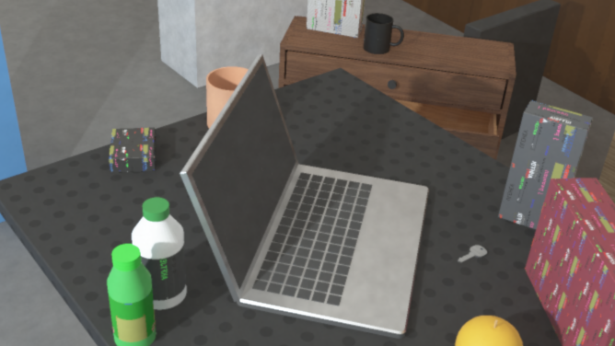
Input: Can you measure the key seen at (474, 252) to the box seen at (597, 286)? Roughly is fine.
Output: Straight line: 0.24 meters.
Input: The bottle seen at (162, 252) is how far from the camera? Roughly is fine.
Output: Around 0.88 meters.
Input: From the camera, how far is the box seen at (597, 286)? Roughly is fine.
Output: 0.82 meters from the camera.
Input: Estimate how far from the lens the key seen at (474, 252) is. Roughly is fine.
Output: It's roughly 1.04 meters from the lens.
